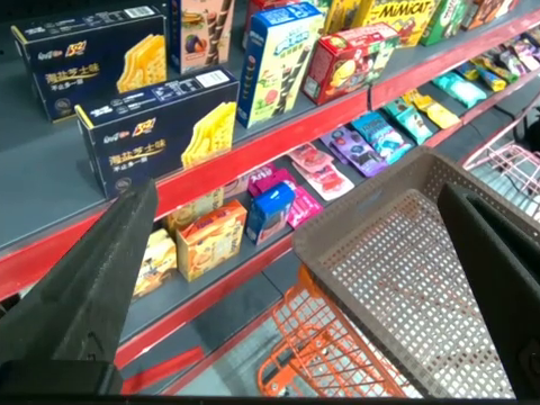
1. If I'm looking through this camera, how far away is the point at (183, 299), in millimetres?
802 mm
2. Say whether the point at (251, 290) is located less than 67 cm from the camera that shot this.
nope
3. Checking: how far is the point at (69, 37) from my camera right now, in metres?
0.411 m
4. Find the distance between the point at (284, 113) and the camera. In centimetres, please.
55.5 cm
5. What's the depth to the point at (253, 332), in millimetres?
1293 mm
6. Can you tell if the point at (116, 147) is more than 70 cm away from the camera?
nope
